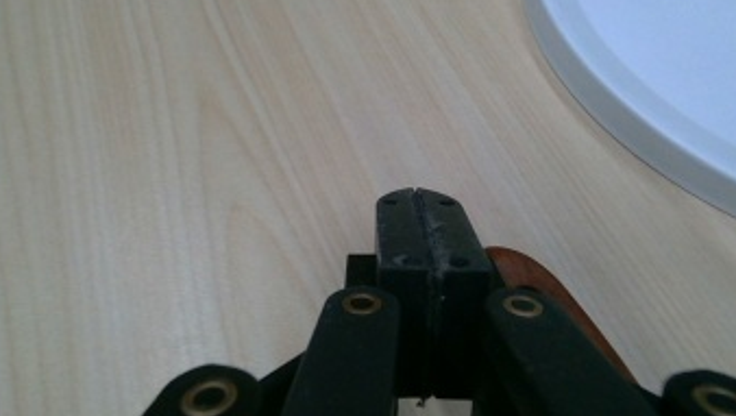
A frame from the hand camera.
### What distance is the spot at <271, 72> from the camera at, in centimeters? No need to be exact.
I'd say 16 centimeters.

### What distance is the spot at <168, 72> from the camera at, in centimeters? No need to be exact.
I'd say 16 centimeters.

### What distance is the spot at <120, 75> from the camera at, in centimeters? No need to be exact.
I'd say 16 centimeters.

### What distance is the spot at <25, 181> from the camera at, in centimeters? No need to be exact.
I'd say 15 centimeters.

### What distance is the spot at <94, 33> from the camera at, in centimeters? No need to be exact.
I'd say 17 centimeters.

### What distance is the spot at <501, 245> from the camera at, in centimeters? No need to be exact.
I'd say 13 centimeters.

